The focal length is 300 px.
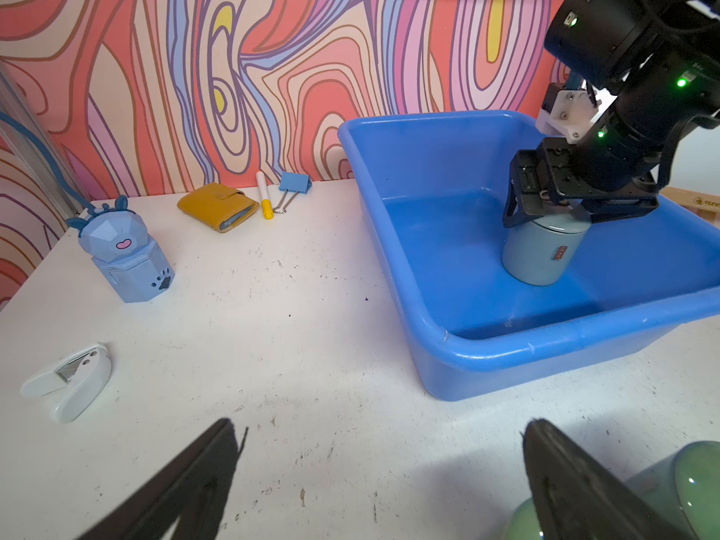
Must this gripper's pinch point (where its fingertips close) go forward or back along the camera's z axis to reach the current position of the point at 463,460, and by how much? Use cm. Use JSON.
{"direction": "forward", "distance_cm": 15.3}

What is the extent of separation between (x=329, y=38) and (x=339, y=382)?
48.2 centimetres

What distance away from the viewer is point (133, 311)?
1.211 ft

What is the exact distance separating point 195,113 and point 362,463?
0.540 meters

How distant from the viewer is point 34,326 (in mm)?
357

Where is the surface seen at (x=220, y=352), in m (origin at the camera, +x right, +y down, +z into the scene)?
(-0.144, 0.080, 0.327)

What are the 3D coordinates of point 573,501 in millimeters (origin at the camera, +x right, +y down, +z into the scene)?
(52, 53, 71)

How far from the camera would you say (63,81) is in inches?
17.97

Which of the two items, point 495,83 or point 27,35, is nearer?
point 27,35

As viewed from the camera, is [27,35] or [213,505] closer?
[213,505]

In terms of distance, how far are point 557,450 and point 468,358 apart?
0.099m

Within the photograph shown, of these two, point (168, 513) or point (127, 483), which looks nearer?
point (168, 513)

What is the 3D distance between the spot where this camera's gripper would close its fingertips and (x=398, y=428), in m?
0.193

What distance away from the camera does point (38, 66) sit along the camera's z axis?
17.36 inches

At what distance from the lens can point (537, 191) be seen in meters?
0.301

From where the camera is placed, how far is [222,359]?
1.056ft

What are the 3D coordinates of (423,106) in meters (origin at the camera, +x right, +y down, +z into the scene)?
(0.121, -0.290, 0.561)

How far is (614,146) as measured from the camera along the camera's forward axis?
0.233 metres

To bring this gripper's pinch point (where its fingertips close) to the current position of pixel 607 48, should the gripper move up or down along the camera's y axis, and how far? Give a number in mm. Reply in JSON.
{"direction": "up", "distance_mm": 204}

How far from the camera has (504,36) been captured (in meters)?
0.512

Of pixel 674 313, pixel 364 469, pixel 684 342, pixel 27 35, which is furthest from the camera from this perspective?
pixel 27 35

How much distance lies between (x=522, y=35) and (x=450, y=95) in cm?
15.0

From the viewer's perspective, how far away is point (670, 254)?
281mm

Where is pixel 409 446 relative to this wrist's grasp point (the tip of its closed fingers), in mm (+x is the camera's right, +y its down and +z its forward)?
(36, 92, 162)

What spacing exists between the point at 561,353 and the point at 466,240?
280 millimetres

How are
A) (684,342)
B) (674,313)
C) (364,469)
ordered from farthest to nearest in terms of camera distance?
(684,342) > (364,469) > (674,313)

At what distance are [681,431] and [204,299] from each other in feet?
1.653
